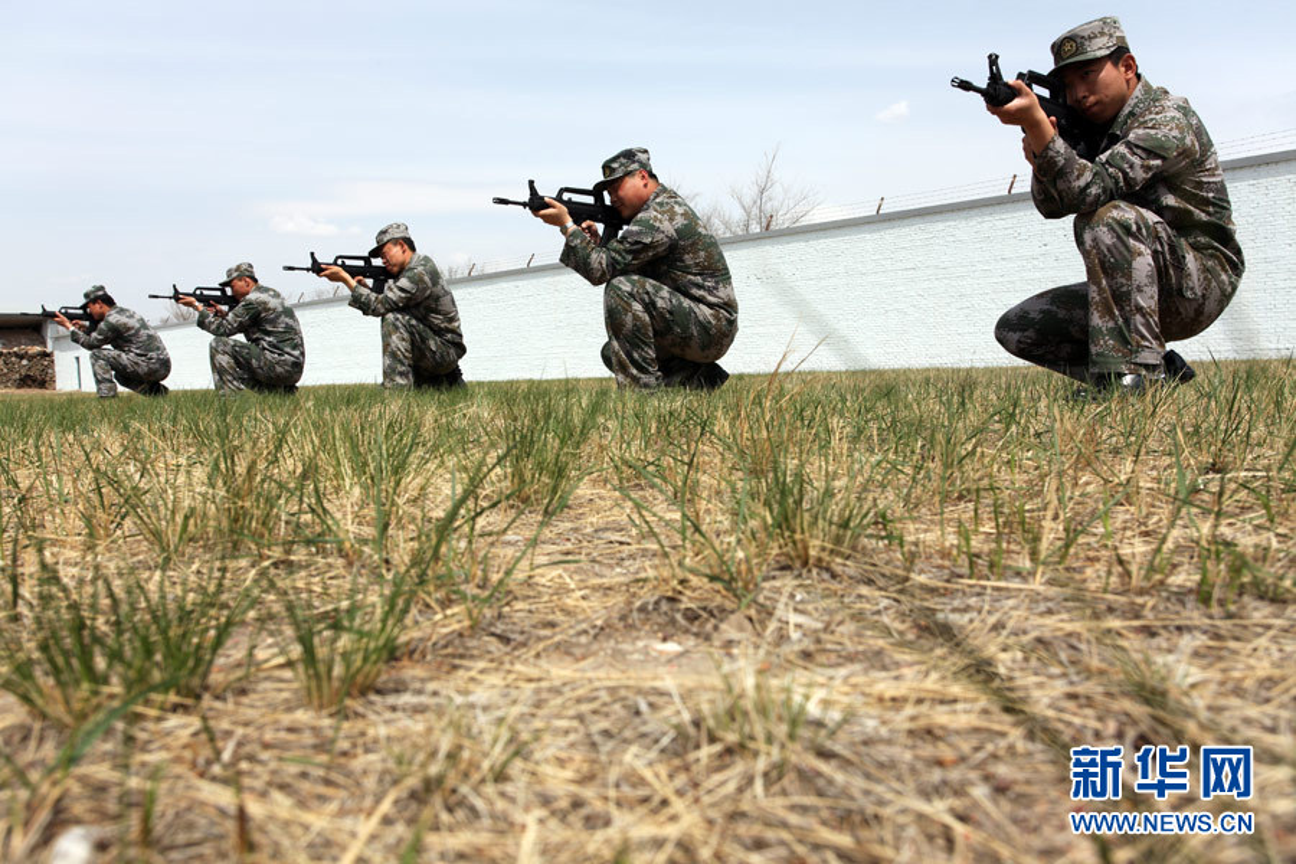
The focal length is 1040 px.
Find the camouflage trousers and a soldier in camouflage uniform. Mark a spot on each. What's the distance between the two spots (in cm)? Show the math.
Camouflage trousers: at (1119, 300), depth ≈ 285.0 cm
Soldier in camouflage uniform: at (1125, 222), depth ≈ 281.3 cm
Gap in the image plane ≈ 20.6 cm
Depth gap = 285.0 - 281.3 = 3.7 cm
Distance = sqrt(gap in the image plane^2 + depth gap^2) = sqrt(20.6^2 + 3.7^2) = 20.9 cm
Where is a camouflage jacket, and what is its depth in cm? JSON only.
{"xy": [1146, 173], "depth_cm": 276.0}
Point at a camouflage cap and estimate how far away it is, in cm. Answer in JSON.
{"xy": [1087, 42], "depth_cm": 283.6}
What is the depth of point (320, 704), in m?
1.279
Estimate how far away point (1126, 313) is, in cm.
285.1
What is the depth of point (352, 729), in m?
1.257
